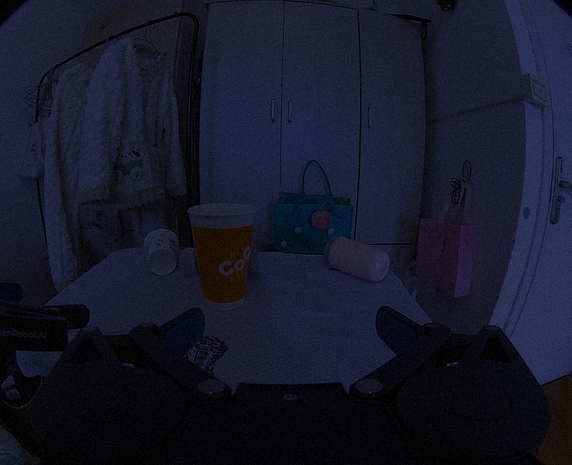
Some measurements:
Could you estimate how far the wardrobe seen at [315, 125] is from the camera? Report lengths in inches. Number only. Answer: 41.1
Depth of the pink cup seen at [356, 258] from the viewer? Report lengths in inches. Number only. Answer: 17.7
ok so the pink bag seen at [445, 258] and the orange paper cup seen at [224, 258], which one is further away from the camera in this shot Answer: pink bag
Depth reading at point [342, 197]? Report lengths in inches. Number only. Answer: 42.0
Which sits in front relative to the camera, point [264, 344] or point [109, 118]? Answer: point [264, 344]
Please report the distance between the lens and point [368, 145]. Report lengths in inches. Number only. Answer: 42.7
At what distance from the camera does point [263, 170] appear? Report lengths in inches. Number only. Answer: 42.9
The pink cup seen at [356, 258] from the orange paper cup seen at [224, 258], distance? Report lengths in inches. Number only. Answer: 9.3
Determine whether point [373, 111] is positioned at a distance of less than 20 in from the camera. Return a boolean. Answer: False
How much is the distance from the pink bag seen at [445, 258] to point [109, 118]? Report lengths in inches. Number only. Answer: 49.1
